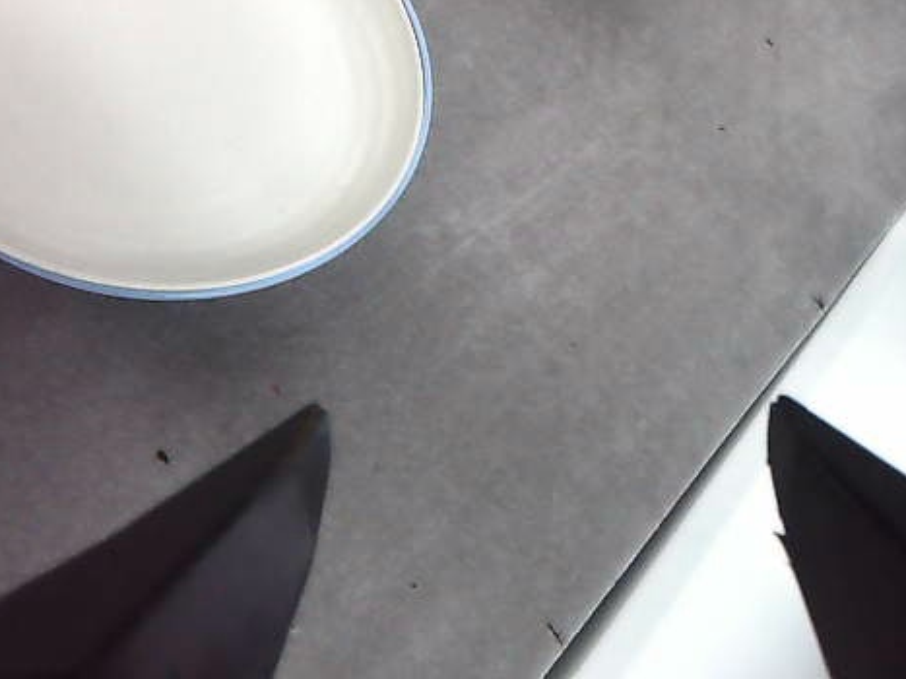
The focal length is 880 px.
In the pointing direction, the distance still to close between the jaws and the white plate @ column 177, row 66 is 7.7 in.
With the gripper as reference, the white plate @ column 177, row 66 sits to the left.
